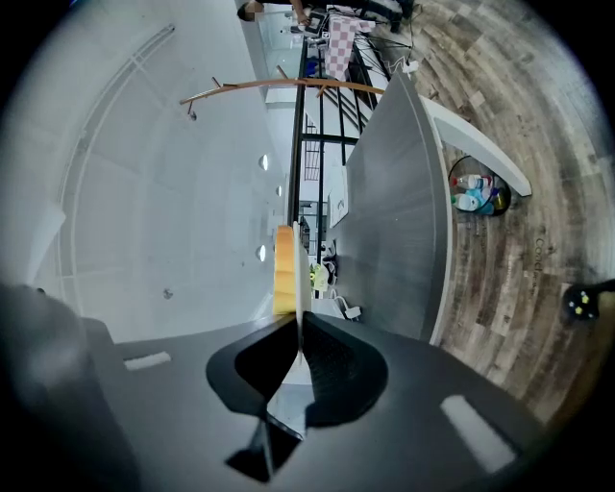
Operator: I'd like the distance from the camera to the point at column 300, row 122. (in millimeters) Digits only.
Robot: 1015
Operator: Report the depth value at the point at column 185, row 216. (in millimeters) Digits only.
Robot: 2709
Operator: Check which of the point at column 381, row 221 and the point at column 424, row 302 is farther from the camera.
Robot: point at column 381, row 221
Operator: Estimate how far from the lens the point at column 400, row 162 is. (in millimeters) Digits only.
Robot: 189
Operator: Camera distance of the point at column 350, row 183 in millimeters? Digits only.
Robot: 455
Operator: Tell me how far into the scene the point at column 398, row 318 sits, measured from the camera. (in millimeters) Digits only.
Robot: 183
